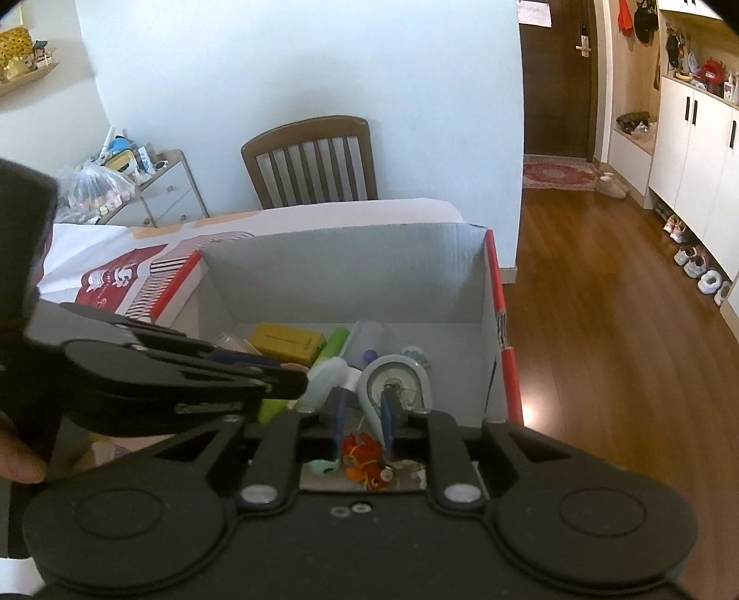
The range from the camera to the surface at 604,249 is 1491 mm.
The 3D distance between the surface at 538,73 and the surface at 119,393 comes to 2850 mm.
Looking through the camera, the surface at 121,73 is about 872 mm away.
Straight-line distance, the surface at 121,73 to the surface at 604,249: 2452 mm.
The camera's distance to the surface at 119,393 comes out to 88 mm.
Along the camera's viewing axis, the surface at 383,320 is 339 mm out.
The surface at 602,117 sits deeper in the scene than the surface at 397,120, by 841 mm.
